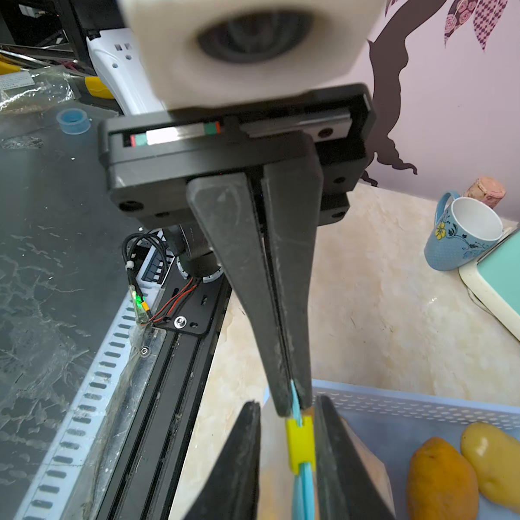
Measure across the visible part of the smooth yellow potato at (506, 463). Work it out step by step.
Real size ≈ 6.6 cm
Edge pixels: (486, 497), (519, 442)
Size in pixels = sqrt((519 - 486)^2 + (497 - 442)^2) = 64 px
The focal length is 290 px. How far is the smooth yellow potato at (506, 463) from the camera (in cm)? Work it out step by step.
Depth = focal length * real size / size in pixels = 290 * 6.6 / 64 = 29.9 cm
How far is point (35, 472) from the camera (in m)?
0.284
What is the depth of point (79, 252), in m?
0.418
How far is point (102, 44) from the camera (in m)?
0.341
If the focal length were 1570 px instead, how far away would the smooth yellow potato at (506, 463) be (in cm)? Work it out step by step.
Depth = focal length * real size / size in pixels = 1570 * 6.6 / 64 = 161.9 cm
